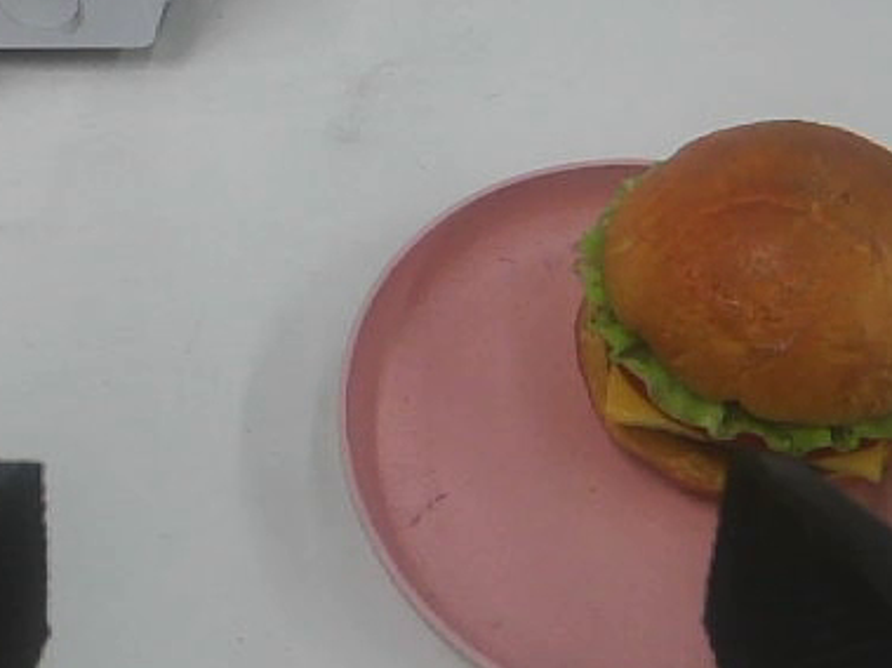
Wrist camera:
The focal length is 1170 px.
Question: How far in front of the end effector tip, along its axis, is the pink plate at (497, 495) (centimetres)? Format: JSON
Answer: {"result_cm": 22.6}

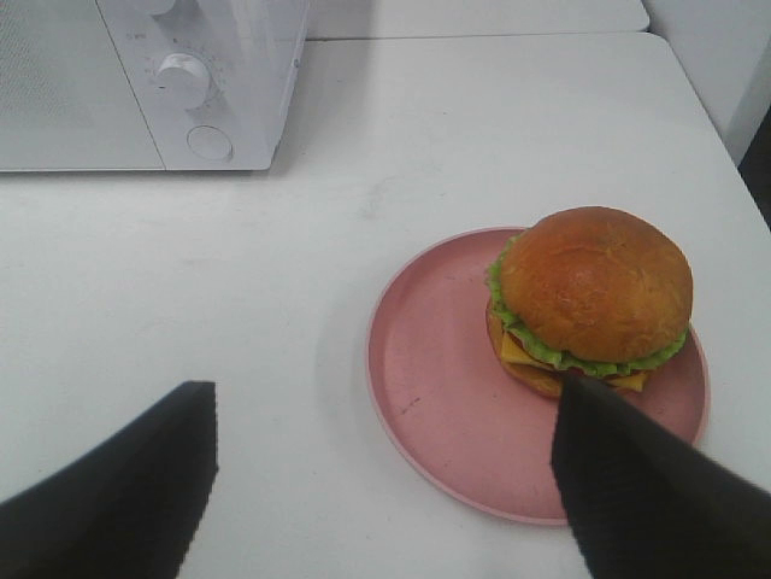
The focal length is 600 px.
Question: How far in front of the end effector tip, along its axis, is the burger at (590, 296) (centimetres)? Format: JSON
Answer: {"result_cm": 19.2}

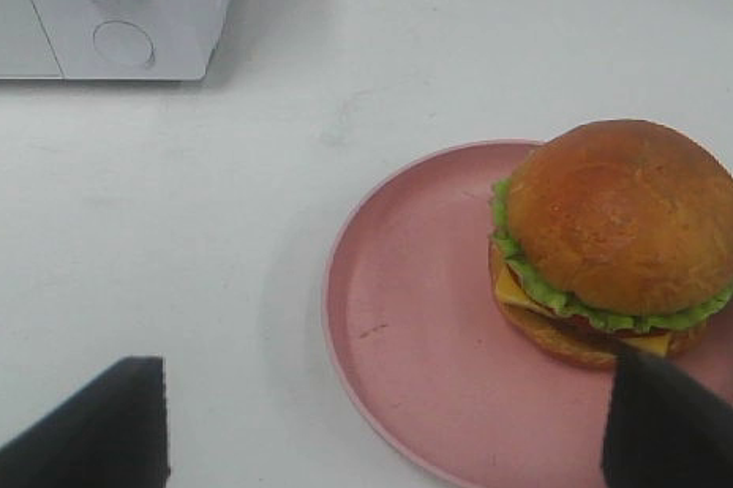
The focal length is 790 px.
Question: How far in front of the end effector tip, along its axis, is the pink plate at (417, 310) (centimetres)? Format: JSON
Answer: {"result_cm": 26.8}

